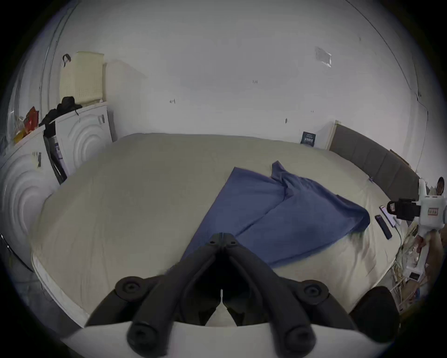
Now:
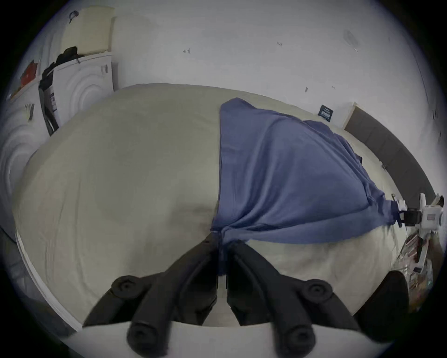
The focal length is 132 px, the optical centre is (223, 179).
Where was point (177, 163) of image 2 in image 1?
[170, 229]
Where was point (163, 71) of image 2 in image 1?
[155, 121]
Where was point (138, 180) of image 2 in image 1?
[146, 242]
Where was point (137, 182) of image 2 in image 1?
[145, 243]
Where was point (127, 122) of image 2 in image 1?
[130, 188]
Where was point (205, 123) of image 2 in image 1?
[189, 188]
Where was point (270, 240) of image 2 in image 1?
hidden
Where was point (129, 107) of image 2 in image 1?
[128, 167]
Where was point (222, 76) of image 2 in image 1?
[208, 122]
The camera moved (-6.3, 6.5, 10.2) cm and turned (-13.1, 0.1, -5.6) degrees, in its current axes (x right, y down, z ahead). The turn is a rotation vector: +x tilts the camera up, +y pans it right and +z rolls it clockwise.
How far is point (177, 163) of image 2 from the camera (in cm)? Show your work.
In image 1: (170, 229)
Lens distortion: too large to triangulate
Depth ≈ 20.3 cm
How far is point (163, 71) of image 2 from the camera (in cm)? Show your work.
In image 1: (155, 121)
Lens distortion: too large to triangulate
Depth ≈ 71.9 cm
